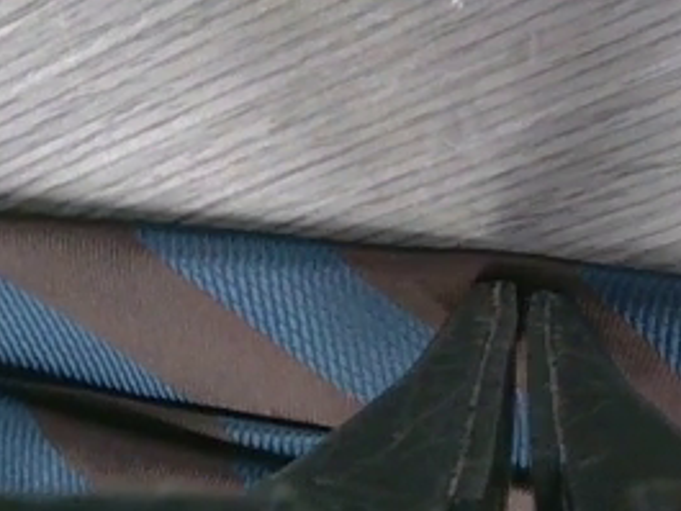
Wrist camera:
### Farther one, the spot at 648,78 or the spot at 358,340?
The spot at 358,340.

### Judge whether the spot at 538,322 lies more than 60 mm away from the camera. Yes or no?
Yes.

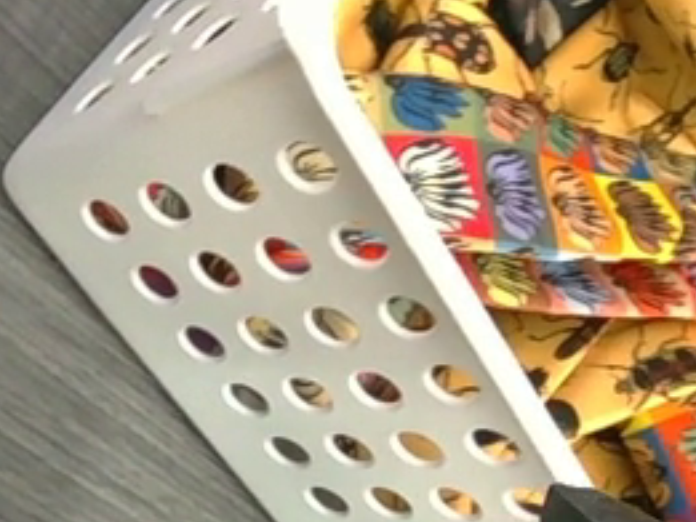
### Farther one, the spot at 572,376 or the spot at 569,35?
The spot at 569,35.

### Judge whether the spot at 73,459 lies more than 400 mm away from the camera. Yes or no?
No.

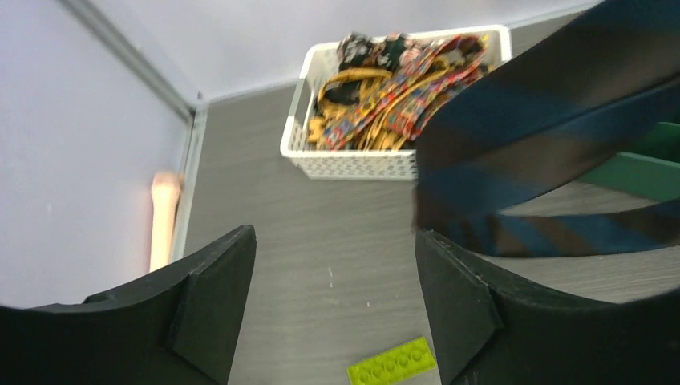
### Farther one, the spot at 99,34 or the spot at 34,249?
The spot at 99,34.

### Judge whether the spot at 291,169 lies more than 1000 mm away from the camera. Yes or no?
No.

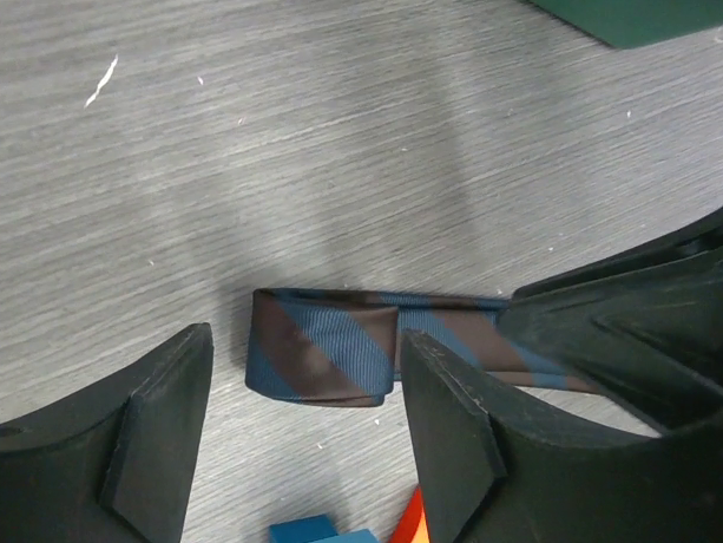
### Farther one, the spot at 499,516 or the spot at 411,136?
The spot at 411,136.

### Judge whether the spot at 127,93 lies more than 130 mm away from the camera. Yes or no?
Yes.

